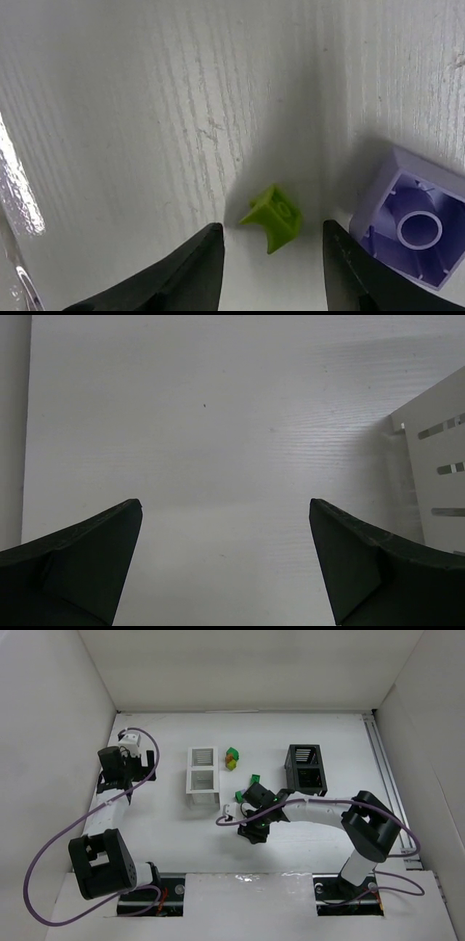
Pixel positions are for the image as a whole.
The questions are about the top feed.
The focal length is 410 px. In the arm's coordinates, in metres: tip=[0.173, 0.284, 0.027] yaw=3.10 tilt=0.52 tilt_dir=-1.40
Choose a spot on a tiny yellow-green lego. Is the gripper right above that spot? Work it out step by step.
Tiny yellow-green lego: at (274, 218)
Spot straight below the gripper: (272, 230)
Offset right in the image ≈ 0.002 m
Offset up in the image ≈ 0.007 m
Image right, in the arm's axes = (cos(yaw), sin(yaw)) = (cos(3.10), sin(3.10)) = (-0.999, 0.042)
Image up, in the arm's axes = (-sin(yaw), cos(yaw)) = (-0.042, -0.999)
Move = offset right × image right + offset up × image up = 0.002 × (-0.999, 0.042) + 0.007 × (-0.042, -0.999) = (-0.002, -0.007) m
Goal = tip + move = (0.173, 0.284) + (-0.002, -0.007) = (0.171, 0.277) m
Distance to move = √((-0.002)² + (-0.007)²) = 0.007 m
Lined up (within 0.02 m)? 0.007 < 0.02, so yes
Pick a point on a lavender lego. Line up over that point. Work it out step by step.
Lavender lego: at (422, 227)
Spot straight below the gripper: (272, 230)
Offset right in the image ≈ 0.050 m
Offset up in the image ≈ 0.011 m
Image right, in the arm's axes = (cos(yaw), sin(yaw)) = (cos(3.10), sin(3.10)) = (-0.999, 0.042)
Image up, in the arm's axes = (-sin(yaw), cos(yaw)) = (-0.042, -0.999)
Move = offset right × image right + offset up × image up = 0.050 × (-0.999, 0.042) + 0.011 × (-0.042, -0.999) = (-0.050, -0.009) m
Goal = tip + move = (0.173, 0.284) + (-0.050, -0.009) = (0.123, 0.275) m
Distance to move = √((-0.050)² + (-0.009)²) = 0.051 m
Lined up before the move (within 0.02 m)? 0.051 ≥ 0.02, so no
